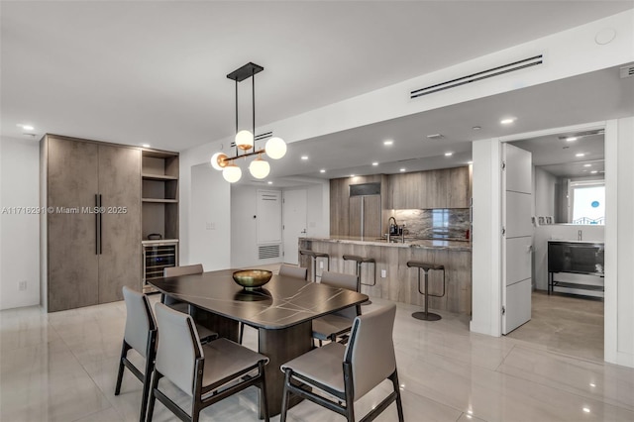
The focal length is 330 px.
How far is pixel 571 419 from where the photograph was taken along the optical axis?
2.18m

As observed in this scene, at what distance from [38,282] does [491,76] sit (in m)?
6.51

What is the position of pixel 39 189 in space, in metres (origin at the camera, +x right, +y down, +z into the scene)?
(-4.27, -0.33, 5.05)

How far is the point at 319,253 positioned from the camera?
6.13 meters

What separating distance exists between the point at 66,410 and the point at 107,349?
1.13 meters

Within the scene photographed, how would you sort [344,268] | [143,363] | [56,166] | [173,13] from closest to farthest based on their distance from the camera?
1. [173,13]
2. [143,363]
3. [56,166]
4. [344,268]

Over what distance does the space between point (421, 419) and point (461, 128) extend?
8.59 feet

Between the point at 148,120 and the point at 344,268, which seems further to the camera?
the point at 344,268

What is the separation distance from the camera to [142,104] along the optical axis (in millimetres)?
3422

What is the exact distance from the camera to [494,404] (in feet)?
7.73

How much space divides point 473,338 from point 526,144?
2468mm

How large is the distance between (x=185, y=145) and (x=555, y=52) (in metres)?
4.85

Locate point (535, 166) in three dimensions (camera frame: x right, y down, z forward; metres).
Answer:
(3.94, -0.80, 5.93)

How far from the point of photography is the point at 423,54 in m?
2.40

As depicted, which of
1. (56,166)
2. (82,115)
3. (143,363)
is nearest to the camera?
(143,363)

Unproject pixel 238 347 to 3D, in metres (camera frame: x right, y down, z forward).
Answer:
(-0.53, 0.91, 2.20)

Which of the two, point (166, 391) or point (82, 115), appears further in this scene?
point (82, 115)

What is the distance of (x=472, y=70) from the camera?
246cm

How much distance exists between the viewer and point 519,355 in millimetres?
3203

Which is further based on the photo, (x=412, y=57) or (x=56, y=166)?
(x=56, y=166)

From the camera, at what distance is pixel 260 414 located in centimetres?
219

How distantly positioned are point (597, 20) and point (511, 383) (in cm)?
263

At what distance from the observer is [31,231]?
16.3 feet
